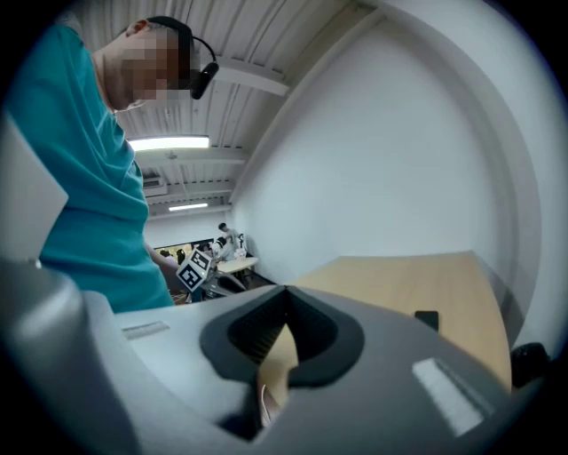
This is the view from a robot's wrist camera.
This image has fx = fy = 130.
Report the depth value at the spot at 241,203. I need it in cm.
347.2cm
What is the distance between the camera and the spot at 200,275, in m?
0.284m
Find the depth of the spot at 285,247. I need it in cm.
196.1cm
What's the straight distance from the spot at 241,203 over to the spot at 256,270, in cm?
180.6cm
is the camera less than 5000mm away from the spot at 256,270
yes
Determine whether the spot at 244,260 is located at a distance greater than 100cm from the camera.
yes
